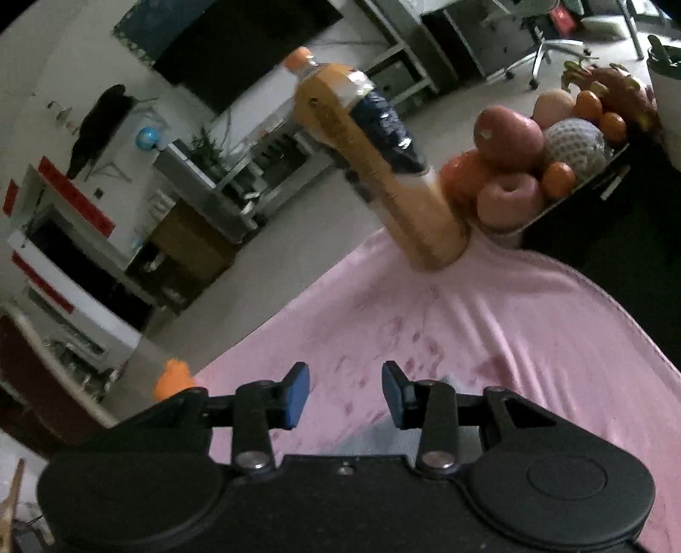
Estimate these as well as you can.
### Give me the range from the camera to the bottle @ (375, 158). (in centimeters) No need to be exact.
approx. 29 cm

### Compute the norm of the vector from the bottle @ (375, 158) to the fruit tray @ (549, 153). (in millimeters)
approx. 192 mm

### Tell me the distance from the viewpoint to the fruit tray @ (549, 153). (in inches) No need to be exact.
approx. 10 in

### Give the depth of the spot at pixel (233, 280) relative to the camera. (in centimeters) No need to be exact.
approx. 205 cm

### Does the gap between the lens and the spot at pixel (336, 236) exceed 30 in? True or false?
true

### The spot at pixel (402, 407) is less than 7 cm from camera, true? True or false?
false

